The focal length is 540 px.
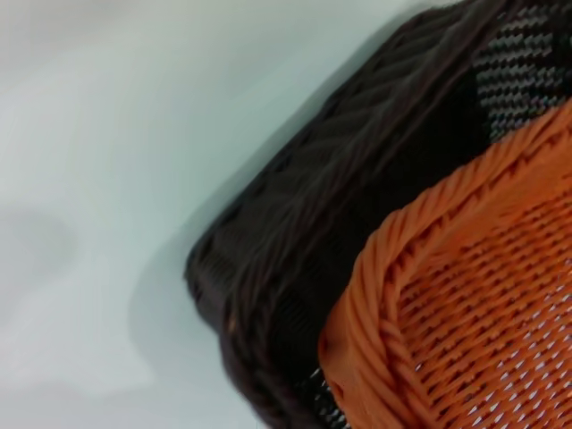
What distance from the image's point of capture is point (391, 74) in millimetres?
280

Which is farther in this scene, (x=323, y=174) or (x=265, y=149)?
(x=265, y=149)

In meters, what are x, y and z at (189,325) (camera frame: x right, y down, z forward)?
(-0.056, 0.060, 0.297)

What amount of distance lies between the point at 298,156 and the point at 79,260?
4.63 inches

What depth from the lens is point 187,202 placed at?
27.6cm

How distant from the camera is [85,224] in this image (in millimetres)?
244

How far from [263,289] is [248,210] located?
0.084 m

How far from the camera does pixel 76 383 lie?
0.856ft

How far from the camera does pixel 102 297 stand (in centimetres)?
25.8

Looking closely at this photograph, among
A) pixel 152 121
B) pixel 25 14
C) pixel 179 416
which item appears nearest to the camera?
pixel 25 14

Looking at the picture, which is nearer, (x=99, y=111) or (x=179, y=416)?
(x=99, y=111)

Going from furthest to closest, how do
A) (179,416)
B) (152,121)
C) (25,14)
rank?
(179,416), (152,121), (25,14)

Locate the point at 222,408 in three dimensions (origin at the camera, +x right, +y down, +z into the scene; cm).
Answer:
(-4.2, 11.7, 32.9)

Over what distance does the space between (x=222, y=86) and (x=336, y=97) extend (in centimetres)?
7.2

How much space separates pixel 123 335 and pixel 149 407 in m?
0.050

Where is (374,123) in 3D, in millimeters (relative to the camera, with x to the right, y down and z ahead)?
(34, -38, 222)

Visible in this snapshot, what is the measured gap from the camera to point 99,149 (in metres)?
0.240

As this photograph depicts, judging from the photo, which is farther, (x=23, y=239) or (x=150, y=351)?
(x=150, y=351)

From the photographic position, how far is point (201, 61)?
262 mm

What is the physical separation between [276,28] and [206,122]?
0.064 m

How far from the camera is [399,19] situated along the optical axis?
0.344 meters

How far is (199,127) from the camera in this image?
0.270m

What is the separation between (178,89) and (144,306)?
0.357 feet
